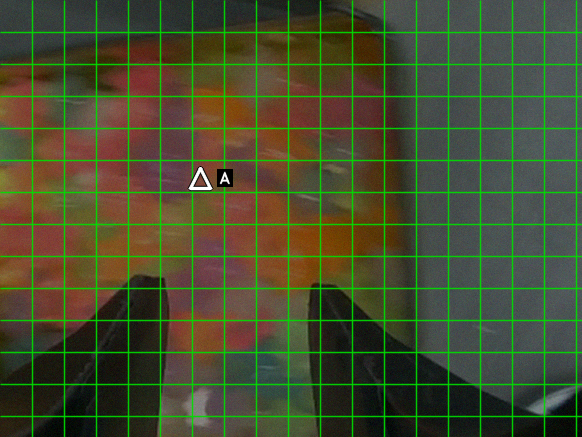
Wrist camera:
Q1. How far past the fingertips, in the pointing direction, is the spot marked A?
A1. Approximately 3.1 inches.

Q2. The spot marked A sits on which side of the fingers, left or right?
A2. Left.

